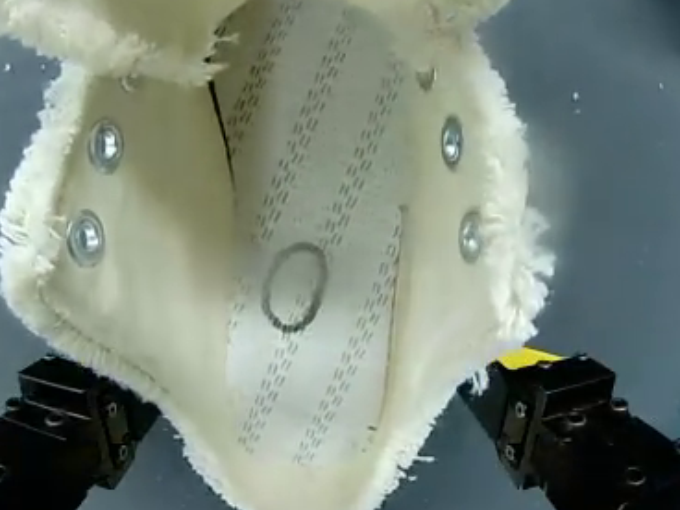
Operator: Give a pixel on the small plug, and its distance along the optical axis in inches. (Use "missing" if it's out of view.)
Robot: missing
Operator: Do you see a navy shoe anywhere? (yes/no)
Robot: no
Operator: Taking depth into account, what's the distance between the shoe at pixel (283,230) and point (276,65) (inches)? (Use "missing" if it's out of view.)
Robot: 2.4
